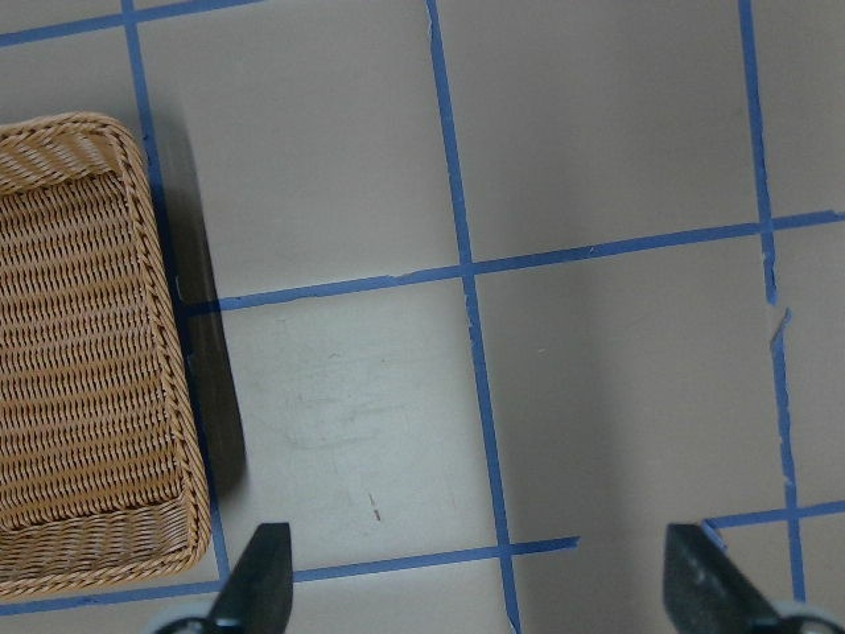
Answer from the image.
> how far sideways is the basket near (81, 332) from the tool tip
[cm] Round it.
left 29 centimetres
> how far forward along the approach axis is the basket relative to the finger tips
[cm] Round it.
about 34 centimetres
